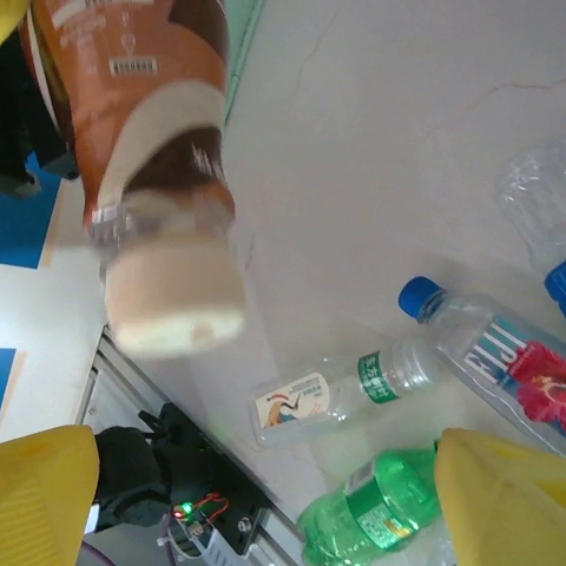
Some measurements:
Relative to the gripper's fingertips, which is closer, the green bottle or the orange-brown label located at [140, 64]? orange-brown label
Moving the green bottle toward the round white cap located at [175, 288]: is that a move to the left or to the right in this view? left
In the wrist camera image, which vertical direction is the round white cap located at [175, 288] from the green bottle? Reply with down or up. up
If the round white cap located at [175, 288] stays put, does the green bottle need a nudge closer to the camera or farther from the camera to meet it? closer
